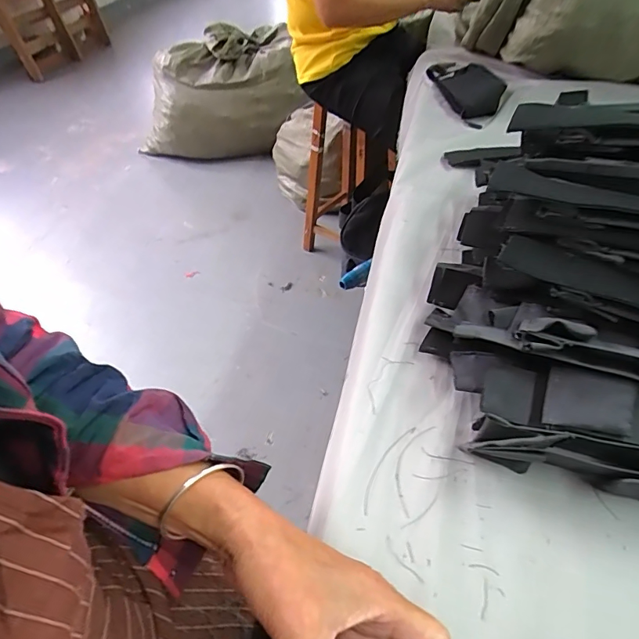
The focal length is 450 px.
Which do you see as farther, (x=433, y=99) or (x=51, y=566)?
(x=433, y=99)

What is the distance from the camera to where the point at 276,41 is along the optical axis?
2.285m

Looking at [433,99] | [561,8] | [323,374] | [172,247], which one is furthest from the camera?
[172,247]

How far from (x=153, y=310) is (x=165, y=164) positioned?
106.4 centimetres

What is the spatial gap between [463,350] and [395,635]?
233mm

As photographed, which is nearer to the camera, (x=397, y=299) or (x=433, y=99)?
(x=397, y=299)

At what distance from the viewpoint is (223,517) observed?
0.248 metres

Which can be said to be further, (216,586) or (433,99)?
(433,99)

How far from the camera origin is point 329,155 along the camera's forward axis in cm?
180.0

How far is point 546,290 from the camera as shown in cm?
36.8

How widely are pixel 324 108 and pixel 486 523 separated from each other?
128.4 cm

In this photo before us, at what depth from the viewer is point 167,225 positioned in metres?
1.977

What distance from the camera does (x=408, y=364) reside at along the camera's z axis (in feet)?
1.363

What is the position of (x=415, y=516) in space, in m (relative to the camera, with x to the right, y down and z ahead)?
(0.068, 0.140, 0.321)

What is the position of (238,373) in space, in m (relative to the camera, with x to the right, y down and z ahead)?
(-0.252, 0.167, 1.411)

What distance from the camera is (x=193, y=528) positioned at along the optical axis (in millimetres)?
255

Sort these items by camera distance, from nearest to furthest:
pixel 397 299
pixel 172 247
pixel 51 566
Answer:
pixel 51 566
pixel 397 299
pixel 172 247

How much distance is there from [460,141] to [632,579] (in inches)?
24.86

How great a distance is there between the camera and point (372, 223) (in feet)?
3.200

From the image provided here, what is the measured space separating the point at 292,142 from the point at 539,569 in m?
1.878

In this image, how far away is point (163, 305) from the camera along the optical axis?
1.712 metres

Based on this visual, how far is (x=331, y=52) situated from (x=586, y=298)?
1.138 m

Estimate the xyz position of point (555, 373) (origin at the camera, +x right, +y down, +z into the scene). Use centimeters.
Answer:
(18.0, 4.1, 34.5)
